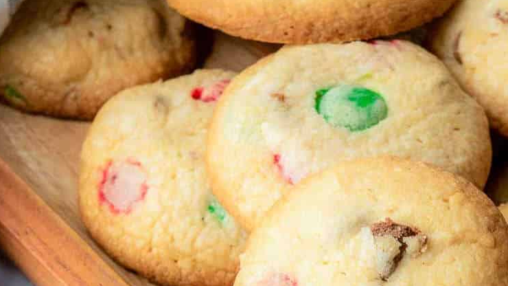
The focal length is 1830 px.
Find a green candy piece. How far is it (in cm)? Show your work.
Pixel: (350, 106)
Endpoints: (315, 102), (386, 112)
Size in the image = sqrt((386 - 315)^2 + (112 - 102)^2) = 72 px
Real size: about 1.4 cm
Distance from the camera = focal length * real size / size in the image = 1830 * 1.4 / 72 = 35.6 cm
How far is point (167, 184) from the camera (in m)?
0.377
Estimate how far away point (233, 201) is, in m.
0.365
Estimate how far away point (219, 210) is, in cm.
37.5
